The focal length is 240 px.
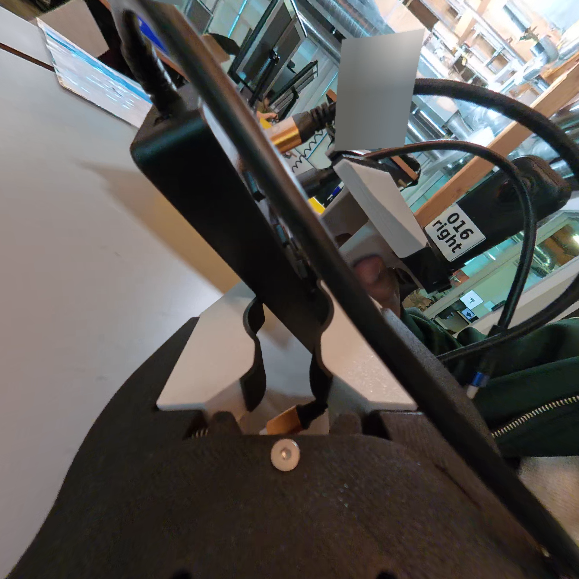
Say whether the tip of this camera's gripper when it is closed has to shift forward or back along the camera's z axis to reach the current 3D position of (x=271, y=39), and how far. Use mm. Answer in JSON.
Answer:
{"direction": "forward", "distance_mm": 822}

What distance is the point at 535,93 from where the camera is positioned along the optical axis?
292.1 cm

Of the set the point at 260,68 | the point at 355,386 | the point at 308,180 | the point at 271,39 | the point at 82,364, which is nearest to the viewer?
the point at 355,386

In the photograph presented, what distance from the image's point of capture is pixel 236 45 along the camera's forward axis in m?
2.04

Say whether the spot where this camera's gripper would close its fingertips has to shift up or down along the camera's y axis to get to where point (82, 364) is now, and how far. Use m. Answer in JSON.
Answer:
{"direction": "down", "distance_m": 0.056}

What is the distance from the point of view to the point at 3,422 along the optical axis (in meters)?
0.10

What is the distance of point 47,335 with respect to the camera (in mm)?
132

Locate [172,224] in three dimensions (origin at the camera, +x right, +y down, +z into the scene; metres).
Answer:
(-0.139, -0.078, 0.289)

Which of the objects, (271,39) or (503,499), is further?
(271,39)

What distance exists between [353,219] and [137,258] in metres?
0.18

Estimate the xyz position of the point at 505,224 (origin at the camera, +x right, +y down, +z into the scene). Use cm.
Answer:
(15.5, -4.6, 17.4)

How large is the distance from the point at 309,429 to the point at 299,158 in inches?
89.85

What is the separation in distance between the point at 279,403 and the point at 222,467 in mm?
172

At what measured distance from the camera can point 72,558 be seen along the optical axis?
0.125ft

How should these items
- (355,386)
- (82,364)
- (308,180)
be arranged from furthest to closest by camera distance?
(82,364) → (308,180) → (355,386)

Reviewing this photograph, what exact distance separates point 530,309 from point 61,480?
3.34 meters

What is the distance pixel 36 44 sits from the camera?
37.3 cm

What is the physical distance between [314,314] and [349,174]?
62 mm

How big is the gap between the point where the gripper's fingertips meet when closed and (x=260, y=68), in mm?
1303

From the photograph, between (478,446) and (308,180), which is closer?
(478,446)

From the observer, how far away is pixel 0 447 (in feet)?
0.32

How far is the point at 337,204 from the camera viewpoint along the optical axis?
14.4 centimetres

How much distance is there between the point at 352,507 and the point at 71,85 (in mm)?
562

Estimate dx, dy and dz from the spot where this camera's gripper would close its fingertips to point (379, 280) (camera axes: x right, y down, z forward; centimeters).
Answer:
(6.0, 0.9, 0.7)

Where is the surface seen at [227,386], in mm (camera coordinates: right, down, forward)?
(-17, 27, 67)

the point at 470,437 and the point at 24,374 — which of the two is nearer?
the point at 470,437

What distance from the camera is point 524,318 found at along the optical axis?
237.8 cm
